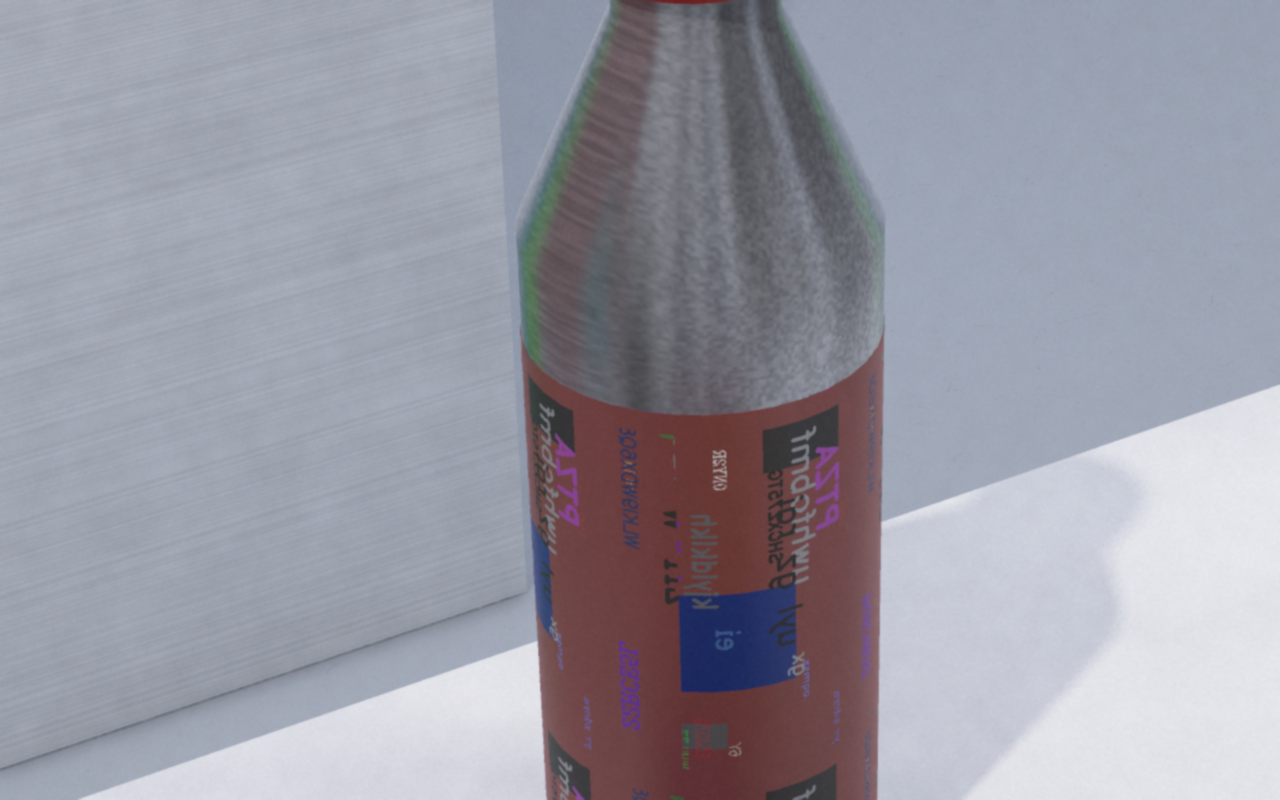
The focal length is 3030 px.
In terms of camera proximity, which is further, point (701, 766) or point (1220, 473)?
point (1220, 473)

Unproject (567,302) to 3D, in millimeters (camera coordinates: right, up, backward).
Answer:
(-11, 15, -459)

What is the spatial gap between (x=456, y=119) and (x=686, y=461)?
124.4cm

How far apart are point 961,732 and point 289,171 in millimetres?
1128

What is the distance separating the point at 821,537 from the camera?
47.8 centimetres

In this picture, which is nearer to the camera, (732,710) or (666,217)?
(666,217)

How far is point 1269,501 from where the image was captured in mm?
634

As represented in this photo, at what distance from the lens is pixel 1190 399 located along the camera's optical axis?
2.05m

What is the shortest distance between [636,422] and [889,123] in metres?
1.99

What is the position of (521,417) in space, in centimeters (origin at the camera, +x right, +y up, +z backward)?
(-8.0, -1.2, -205.6)

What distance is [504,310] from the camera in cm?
176.7

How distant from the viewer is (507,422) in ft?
5.92

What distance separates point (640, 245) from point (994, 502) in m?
0.21

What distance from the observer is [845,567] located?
0.48 metres

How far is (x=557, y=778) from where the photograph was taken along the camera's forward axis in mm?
515

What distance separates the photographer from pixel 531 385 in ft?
1.57

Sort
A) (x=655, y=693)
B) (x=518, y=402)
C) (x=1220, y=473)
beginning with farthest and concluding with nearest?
(x=518, y=402) > (x=1220, y=473) > (x=655, y=693)

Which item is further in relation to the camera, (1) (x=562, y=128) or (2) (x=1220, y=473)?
(2) (x=1220, y=473)

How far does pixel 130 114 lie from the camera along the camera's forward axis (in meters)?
1.59

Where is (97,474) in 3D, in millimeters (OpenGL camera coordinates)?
(-300, -41, -1678)

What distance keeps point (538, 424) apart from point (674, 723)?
54mm

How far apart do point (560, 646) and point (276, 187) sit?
118.1 centimetres

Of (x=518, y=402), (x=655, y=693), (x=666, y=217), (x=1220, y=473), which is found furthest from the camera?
(x=518, y=402)
